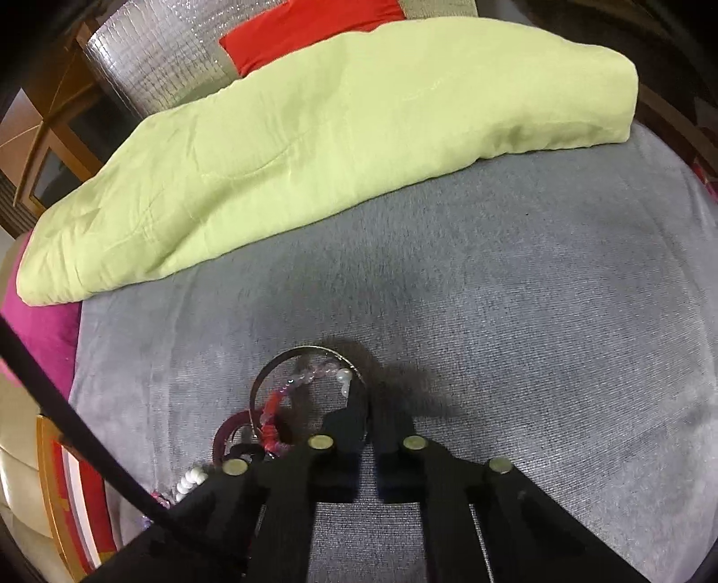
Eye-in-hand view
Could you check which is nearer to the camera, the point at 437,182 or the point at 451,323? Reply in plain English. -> Should be the point at 451,323.
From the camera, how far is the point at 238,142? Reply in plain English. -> 16.9 centimetres from the camera.
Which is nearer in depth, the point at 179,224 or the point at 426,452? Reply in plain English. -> the point at 426,452
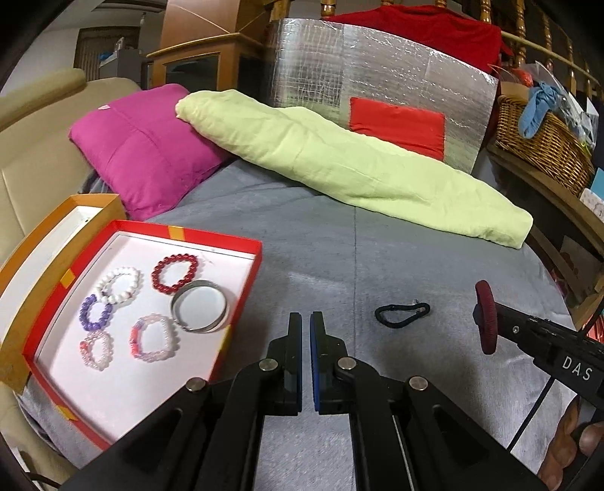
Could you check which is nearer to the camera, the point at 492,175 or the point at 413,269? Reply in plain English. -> Should be the point at 413,269.
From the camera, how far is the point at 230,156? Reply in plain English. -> 47.4 centimetres from the camera.
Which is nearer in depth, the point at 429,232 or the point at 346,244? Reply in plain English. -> the point at 346,244
